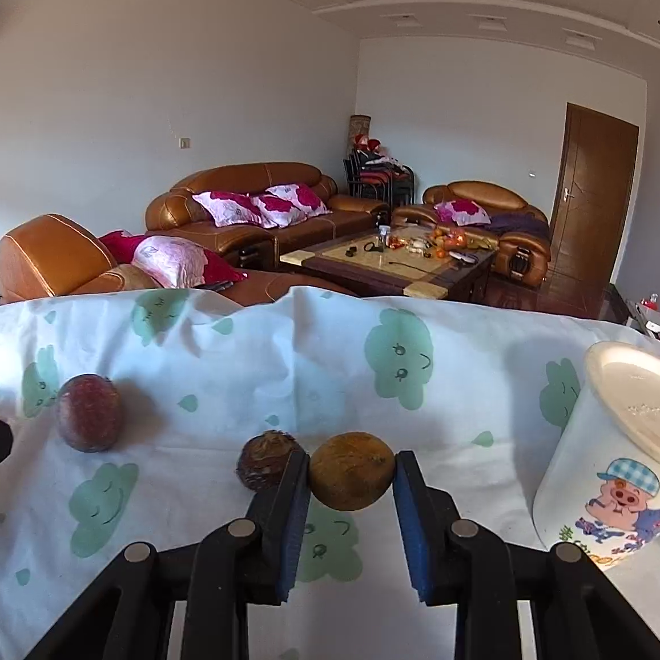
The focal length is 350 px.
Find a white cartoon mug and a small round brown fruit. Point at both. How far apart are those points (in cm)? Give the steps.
White cartoon mug: at (644, 461), depth: about 9.3 cm
Small round brown fruit: at (352, 468), depth: about 10.7 cm
Offset across the image: about 10.9 cm
Depth offset = 10.7 - 9.3 = 1.4 cm
Distance = sqrt(offset across the image^2 + depth offset^2) = sqrt(10.9^2 + 1.4^2) = 11.0 cm
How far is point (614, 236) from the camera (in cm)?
296.9
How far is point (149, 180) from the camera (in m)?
2.001
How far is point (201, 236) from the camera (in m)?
1.783
